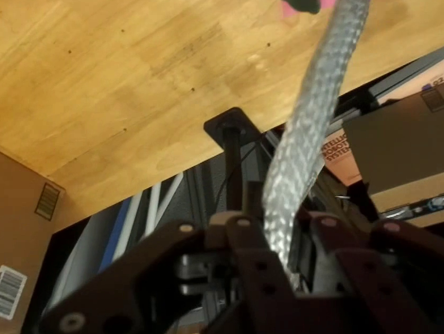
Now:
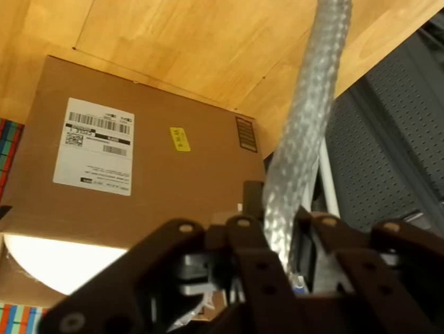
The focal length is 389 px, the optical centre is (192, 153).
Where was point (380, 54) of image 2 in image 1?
[172, 171]
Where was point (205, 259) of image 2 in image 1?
on the gripper
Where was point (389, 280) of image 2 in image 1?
on the gripper
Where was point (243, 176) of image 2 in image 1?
[22, 240]
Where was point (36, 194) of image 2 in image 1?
out of view
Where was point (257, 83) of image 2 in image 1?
[68, 161]
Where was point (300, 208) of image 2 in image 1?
on the gripper
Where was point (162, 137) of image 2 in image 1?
out of view
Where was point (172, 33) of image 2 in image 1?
out of view
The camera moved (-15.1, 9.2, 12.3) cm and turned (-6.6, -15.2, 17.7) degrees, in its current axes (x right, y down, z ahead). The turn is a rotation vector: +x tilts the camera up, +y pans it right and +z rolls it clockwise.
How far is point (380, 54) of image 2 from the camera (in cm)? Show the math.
In image 1: (172, 171)
Lens distortion: small
Corrected for the turn = (172, 171) rotated by (6.6, 15.2, -17.7) degrees = (275, 116)
Parallax in x = 275 - 380 = -105 px
Pixels from centre = 275 - 192 = 83 px
Depth = (focal length * move right - pixels from centre * move ahead) / parallax = (389 * (-15.1) - 83 * 12.3) / (-105) = (-5873.9 - 1020.9) / (-105) = -6894.8 / (-105) = 65.7 cm
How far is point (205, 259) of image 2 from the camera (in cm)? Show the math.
In image 1: it moves with the camera, so can't triangulate
Estimated depth ≈ 12.0 cm
